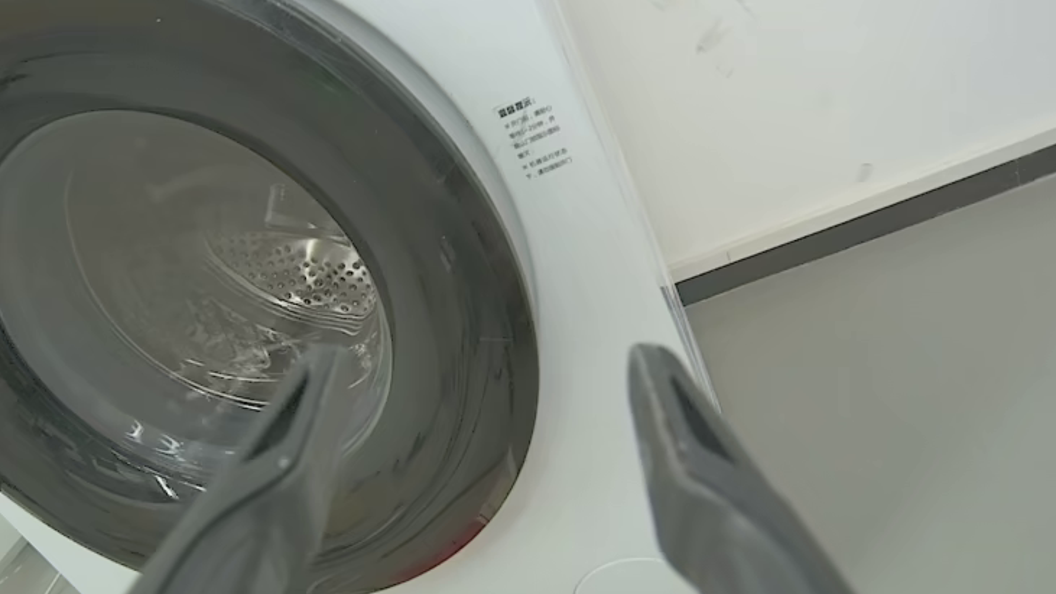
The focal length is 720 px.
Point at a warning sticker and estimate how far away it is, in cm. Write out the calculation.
Pixel: (528, 117)
Edges: (520, 98), (549, 172)
Size in the image = √((549 - 520)² + (172 - 98)²) = 79 px
True size ≈ 4.7 cm
Depth = focal length × true size / size in the image = 720 × 4.7 / 79 = 42.8 cm
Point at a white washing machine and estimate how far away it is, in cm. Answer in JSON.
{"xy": [104, 81], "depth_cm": 39.9}
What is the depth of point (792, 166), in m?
1.022
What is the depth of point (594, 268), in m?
0.468
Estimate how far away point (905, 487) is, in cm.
71.0
